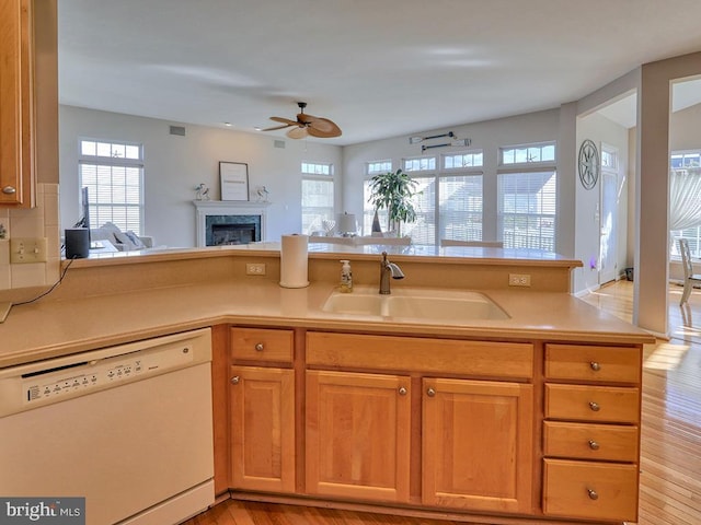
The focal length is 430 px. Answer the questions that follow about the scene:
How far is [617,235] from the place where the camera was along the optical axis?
782 centimetres

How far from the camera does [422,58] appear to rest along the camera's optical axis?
4.31m

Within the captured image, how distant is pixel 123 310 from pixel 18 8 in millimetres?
1112

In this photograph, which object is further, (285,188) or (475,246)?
(285,188)

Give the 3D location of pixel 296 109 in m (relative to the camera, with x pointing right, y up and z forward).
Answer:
(-0.82, 2.30, 6.48)

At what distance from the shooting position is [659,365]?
3.58 meters

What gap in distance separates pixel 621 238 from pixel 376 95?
5.57 meters

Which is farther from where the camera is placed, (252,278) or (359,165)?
(359,165)

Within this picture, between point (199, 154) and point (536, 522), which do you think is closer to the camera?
point (536, 522)

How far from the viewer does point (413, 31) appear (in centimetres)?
366

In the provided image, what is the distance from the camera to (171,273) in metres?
2.29

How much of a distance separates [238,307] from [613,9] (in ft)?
11.7

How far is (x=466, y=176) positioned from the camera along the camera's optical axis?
308 inches

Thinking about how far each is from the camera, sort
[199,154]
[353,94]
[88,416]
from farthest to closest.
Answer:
[199,154]
[353,94]
[88,416]

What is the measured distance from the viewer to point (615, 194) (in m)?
7.59

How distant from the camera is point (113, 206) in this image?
6.84 meters

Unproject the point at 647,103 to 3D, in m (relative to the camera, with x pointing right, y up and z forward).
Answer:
(3.05, 1.64, 4.41)

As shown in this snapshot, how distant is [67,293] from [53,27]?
3.68 ft

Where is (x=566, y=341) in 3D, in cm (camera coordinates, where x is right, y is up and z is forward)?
(77, -28, 154)

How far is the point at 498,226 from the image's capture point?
7.34m

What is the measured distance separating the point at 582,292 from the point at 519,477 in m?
5.88

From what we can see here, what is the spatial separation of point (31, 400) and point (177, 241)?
6696mm

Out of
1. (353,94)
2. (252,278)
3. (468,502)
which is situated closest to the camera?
(468,502)
